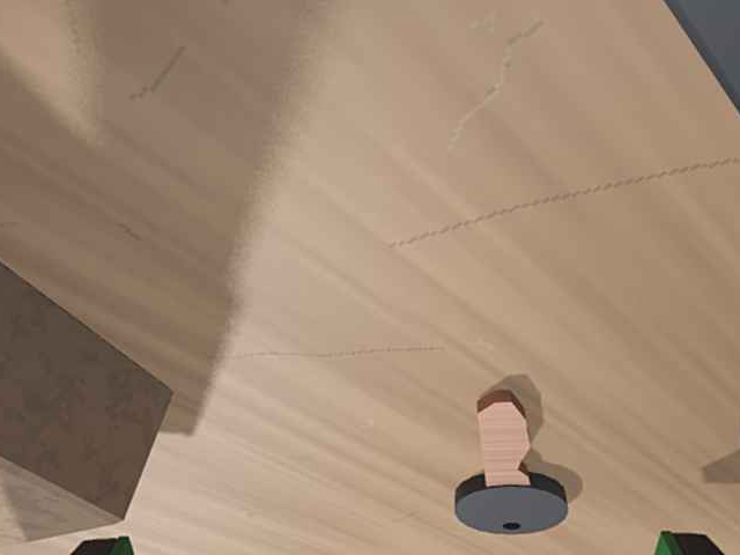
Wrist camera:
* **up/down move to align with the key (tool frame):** 14 mm up.
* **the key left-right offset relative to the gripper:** 21 mm to the right.
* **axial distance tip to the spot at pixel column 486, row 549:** 20 mm.
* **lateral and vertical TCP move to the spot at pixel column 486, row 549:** 22 mm to the right, 27 mm down.
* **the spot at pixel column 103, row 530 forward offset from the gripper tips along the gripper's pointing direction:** 27 mm.
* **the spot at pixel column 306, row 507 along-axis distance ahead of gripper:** 17 mm.
